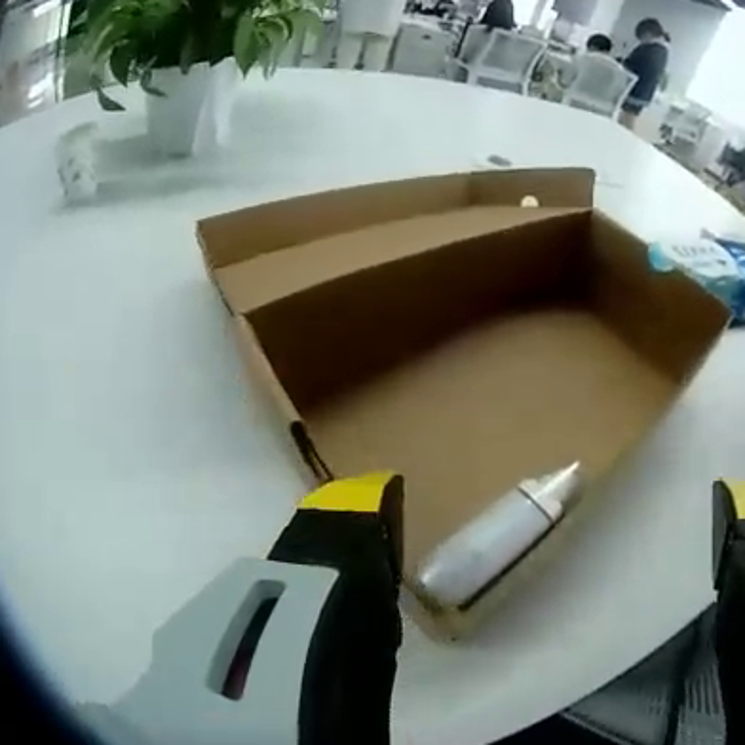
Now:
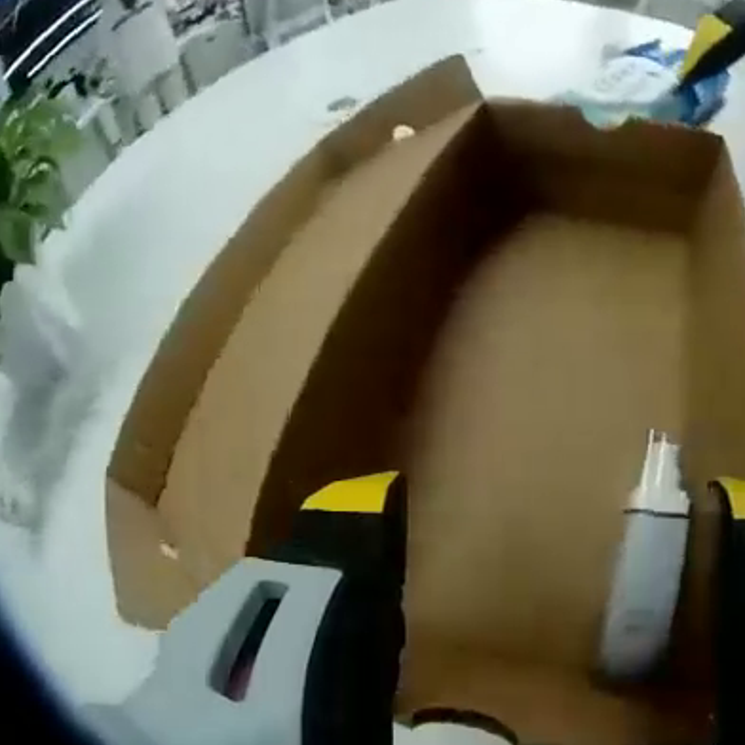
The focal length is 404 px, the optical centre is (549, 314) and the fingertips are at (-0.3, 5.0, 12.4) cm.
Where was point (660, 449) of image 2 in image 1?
[566, 472]
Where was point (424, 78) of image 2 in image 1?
[561, 173]
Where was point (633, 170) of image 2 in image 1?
[662, 314]
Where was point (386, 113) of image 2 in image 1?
[524, 182]
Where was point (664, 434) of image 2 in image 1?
[574, 469]
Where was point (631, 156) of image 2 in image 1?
[663, 296]
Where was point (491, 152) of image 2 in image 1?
[578, 248]
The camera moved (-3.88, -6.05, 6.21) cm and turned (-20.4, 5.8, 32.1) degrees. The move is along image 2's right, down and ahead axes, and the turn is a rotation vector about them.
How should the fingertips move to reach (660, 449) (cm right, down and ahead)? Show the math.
Same point in image 1: (566, 472)
Lens distortion: small
Corrected for the turn = (566, 472) rotated by (20.4, -5.8, -32.1) degrees = (565, 308)
Shift in y = 308 - 449 = -141 px
Pixels from centre = 308 - 314 = -6 px
Depth = (focal length * move down - pixels from centre * move ahead) / shift = (404 * (-6.05) - (-6) * 6.21) / (-141) = (-2444.2 - (-37.26)) / (-141) = -2406.94 / (-141) = 17.1 cm
Right of the camera ≈ 5.0 cm
Down from the camera ≈ 6.1 cm
Offset = (right, down, depth) - fingertips = (5.0, 6.1, 17.1) - (-0.3, 5.0, 12.4) = (5.3, 1.1, 4.7) cm
Is that point where the fingertips would close? no
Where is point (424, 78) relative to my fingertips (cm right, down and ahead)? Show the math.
Same point in image 1: (561, 173)
Lens distortion: too large to triangulate
Depth by eye ≈ 22.4 cm
Right of the camera ≈ -8.2 cm
Down from the camera ≈ -15.5 cm
Offset = (right, down, depth) - fingertips = (-8.2, -15.5, 22.4) - (-0.3, 5.0, 12.4) = (-7.9, -20.5, 10.0) cm
Is that point where the fingertips would close? no
